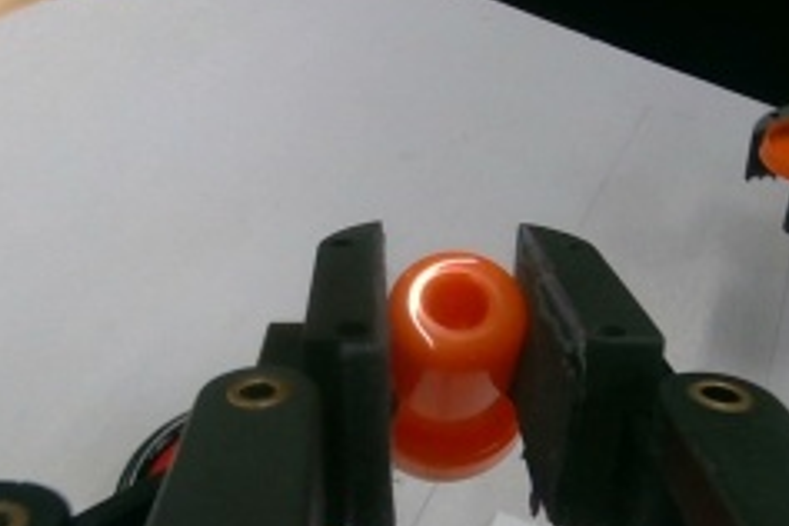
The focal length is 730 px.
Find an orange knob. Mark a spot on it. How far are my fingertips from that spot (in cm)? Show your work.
Where the fingertips would meet: at (431, 325), depth: about 10.8 cm
Orange knob: at (454, 297), depth: about 10.0 cm
Ahead = object depth - fingertip depth = 10.0 - 10.8 = -0.8 cm
Right of the fingertips: about 0.3 cm
Down from the fingertips: about -0.3 cm
Straight-line distance = sqrt(ahead^2 + right^2 + down^2) = sqrt((-0.8)^2 + 0.3^2 + (-0.3)^2) = 0.9 cm
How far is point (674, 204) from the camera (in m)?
0.35
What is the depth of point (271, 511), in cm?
5.8
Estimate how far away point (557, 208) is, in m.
0.33
